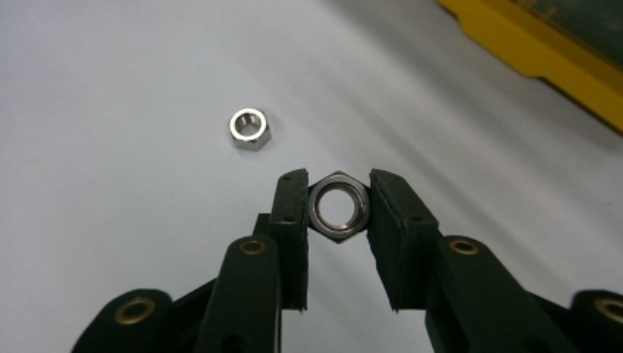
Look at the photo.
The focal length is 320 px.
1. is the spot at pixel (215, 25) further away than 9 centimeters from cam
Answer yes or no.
yes
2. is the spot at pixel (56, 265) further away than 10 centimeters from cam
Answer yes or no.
yes
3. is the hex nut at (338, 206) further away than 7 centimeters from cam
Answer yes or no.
yes
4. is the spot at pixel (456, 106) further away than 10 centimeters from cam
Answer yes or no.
yes
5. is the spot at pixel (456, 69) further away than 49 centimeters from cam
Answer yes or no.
no
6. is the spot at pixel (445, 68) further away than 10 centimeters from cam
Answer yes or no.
yes
